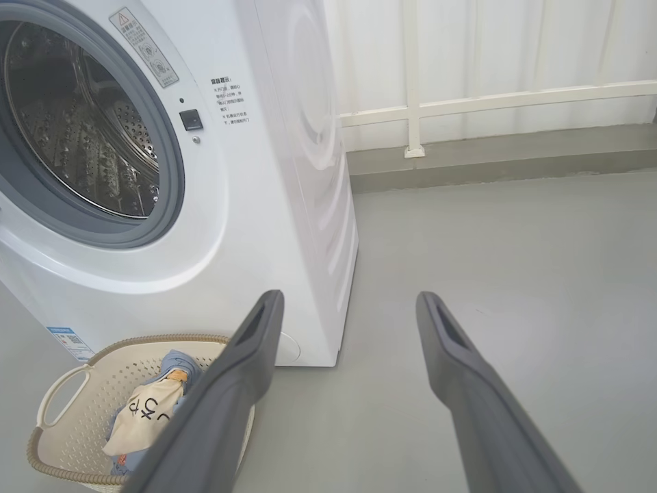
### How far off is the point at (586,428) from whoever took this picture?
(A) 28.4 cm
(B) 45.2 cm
B

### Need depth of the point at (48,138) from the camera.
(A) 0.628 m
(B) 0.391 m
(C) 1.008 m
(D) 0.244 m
A

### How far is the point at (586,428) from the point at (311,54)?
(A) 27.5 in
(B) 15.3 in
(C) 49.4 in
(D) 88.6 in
A

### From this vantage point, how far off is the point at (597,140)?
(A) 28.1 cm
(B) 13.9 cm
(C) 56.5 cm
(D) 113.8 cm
D

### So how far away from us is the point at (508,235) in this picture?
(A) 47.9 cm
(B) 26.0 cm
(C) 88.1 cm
C

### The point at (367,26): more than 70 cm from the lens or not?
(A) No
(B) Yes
B

